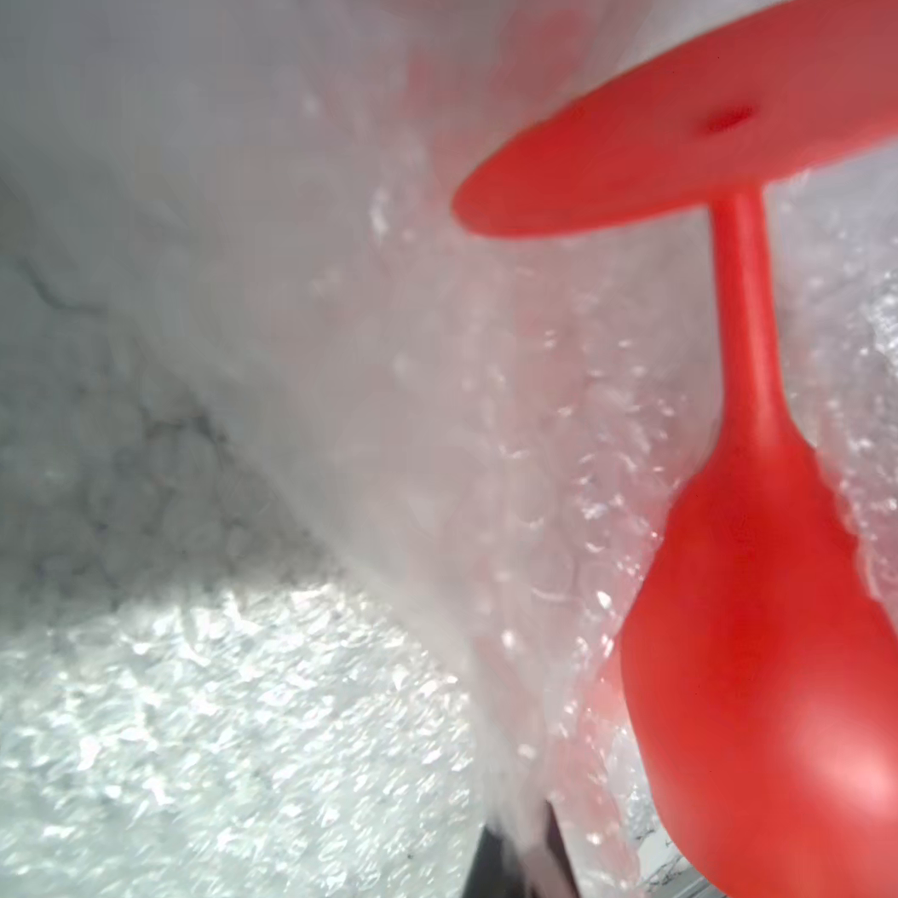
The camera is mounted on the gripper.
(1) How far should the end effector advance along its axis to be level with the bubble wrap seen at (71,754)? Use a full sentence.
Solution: The bubble wrap seen at (71,754) lies ahead of the gripper tips, along the gripper axis, by 10 mm.
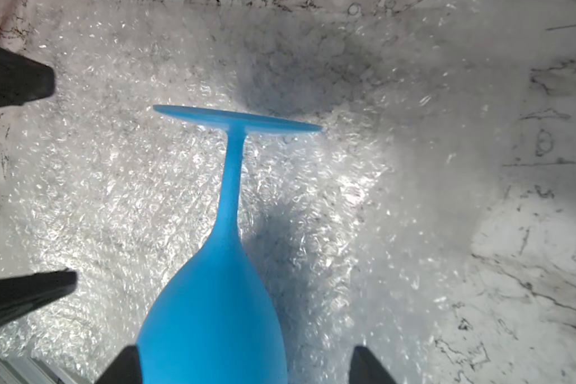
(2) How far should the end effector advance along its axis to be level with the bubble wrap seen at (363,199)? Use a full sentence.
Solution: The bubble wrap seen at (363,199) lies ahead of the gripper tips, along the gripper axis, by 101 mm.
